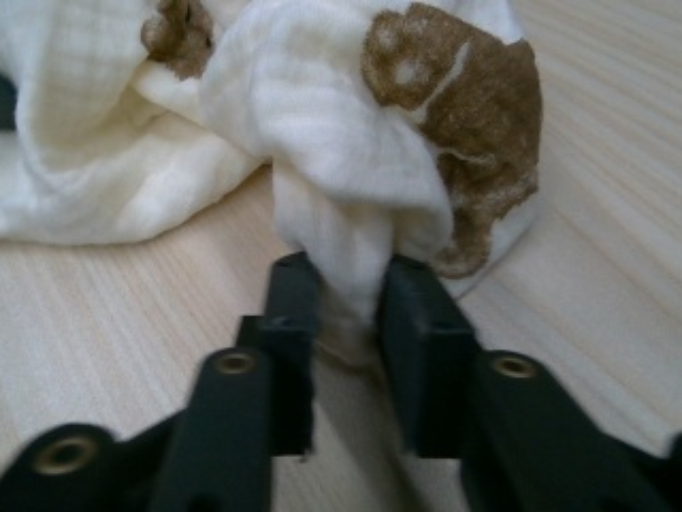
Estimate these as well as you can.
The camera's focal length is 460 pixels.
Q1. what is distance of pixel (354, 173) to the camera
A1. Approximately 7.9 cm

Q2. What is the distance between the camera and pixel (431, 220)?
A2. Approximately 8.9 cm

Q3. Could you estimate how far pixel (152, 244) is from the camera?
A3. Approximately 13.0 cm

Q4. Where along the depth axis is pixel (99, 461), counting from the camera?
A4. Approximately 5.1 cm

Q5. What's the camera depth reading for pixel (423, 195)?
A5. Approximately 8.5 cm

